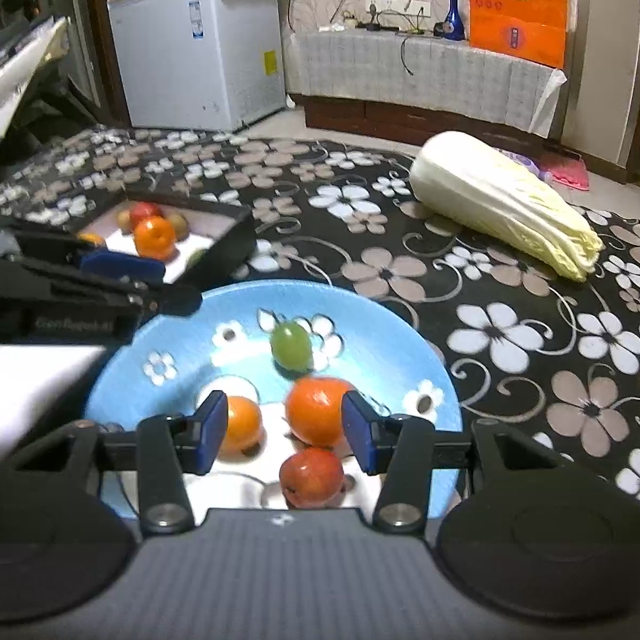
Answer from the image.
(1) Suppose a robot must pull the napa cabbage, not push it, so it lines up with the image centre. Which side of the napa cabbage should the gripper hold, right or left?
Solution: left
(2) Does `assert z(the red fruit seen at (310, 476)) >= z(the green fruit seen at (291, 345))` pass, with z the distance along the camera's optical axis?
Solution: no
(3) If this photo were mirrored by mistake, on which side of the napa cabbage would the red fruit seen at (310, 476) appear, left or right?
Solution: right
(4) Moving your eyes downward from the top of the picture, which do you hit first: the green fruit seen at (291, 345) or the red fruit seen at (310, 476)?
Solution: the green fruit
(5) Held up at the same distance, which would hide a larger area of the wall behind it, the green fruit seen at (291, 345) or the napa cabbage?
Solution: the napa cabbage
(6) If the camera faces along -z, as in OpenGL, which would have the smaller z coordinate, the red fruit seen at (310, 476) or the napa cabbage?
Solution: the napa cabbage
